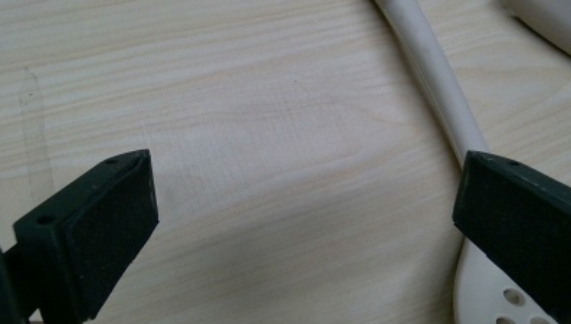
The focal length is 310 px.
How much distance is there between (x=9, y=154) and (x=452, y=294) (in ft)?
0.670

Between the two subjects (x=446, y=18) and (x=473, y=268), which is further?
(x=446, y=18)

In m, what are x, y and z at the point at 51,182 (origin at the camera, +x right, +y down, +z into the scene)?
(-0.104, 0.009, 0.136)

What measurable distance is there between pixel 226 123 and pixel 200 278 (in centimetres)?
7.0

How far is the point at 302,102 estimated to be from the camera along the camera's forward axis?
15.5cm

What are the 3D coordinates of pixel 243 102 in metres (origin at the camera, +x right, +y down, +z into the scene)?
(-0.020, -0.029, 0.153)

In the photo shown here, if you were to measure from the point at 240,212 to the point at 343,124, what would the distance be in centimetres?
6.4

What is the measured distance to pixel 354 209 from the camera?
5.53 inches

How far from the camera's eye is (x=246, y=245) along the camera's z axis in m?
0.133

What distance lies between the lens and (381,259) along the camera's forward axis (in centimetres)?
13.5

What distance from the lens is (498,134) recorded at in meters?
0.156

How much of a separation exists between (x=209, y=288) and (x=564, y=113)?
195 millimetres

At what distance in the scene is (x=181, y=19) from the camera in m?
0.165

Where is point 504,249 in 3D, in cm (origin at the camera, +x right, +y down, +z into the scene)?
(5.5, 2.2, 7.8)

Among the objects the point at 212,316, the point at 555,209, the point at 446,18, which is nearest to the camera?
the point at 555,209

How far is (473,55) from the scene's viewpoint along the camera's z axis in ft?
0.553

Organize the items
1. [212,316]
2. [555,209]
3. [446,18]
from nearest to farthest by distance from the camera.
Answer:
1. [555,209]
2. [212,316]
3. [446,18]

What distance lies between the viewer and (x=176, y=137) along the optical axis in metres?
0.146

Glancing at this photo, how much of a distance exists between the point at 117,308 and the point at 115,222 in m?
0.073

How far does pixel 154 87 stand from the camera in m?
0.153

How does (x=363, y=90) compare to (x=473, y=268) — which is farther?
(x=363, y=90)

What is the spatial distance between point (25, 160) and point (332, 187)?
0.139 meters

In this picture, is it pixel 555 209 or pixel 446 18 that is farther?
pixel 446 18
